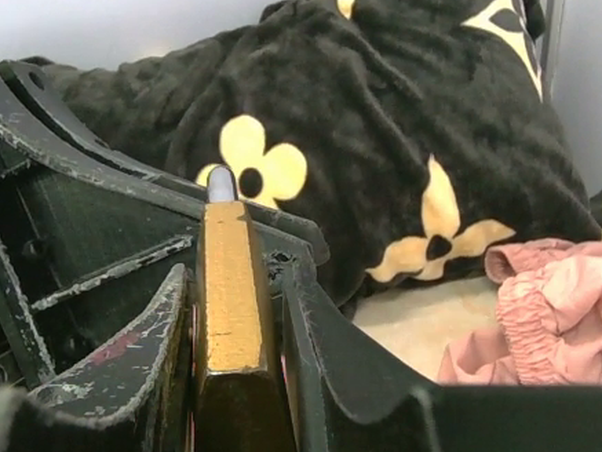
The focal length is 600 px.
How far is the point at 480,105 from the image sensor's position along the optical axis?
1.830 ft

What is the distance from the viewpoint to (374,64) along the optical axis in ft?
1.807

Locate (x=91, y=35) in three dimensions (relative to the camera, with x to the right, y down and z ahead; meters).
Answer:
(-0.234, -0.213, 0.644)

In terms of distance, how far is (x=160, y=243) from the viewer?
16.3 cm

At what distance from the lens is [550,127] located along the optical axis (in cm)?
59.4

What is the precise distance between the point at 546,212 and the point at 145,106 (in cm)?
39.6

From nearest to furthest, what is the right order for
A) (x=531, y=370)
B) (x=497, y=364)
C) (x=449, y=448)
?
(x=449, y=448)
(x=531, y=370)
(x=497, y=364)

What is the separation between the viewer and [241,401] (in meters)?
0.082

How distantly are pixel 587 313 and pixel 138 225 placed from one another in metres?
0.383

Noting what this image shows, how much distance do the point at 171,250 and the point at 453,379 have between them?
15.33 inches

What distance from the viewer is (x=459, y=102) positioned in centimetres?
55.3

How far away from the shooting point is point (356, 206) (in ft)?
1.741

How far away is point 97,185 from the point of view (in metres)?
0.160

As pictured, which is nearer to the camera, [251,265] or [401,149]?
[251,265]

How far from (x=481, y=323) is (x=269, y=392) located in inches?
21.54

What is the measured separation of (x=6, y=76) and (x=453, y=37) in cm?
46.9

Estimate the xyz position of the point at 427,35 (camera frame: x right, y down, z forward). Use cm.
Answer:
(12.1, -18.3, 56.9)

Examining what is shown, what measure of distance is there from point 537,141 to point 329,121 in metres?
0.207

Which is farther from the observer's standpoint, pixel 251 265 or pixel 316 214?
pixel 316 214

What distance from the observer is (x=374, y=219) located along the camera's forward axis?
0.539 meters

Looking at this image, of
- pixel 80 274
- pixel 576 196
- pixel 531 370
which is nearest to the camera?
pixel 80 274

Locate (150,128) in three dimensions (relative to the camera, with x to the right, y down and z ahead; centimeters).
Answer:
(-13.3, -8.6, 51.8)

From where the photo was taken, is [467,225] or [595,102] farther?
[595,102]
